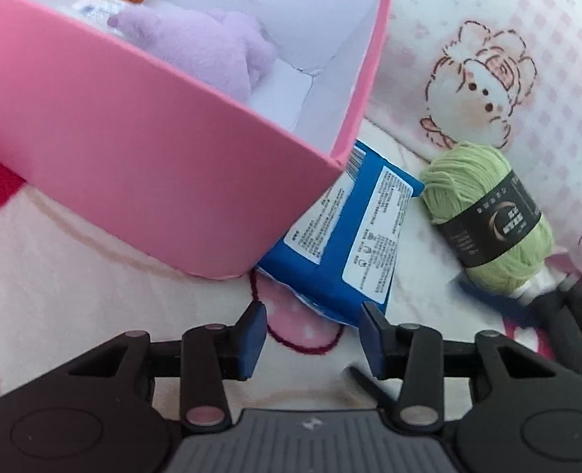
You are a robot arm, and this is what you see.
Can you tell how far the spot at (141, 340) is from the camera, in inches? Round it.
Roughly 4 inches from the viewpoint.
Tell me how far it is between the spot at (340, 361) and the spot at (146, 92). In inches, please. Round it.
About 6 inches, straight-line.
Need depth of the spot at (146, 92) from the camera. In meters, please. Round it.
Depth: 0.08 meters.
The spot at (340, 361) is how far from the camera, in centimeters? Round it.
Approximately 18 centimeters.
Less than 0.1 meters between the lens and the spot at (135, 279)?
no
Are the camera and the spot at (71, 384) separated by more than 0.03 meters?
yes
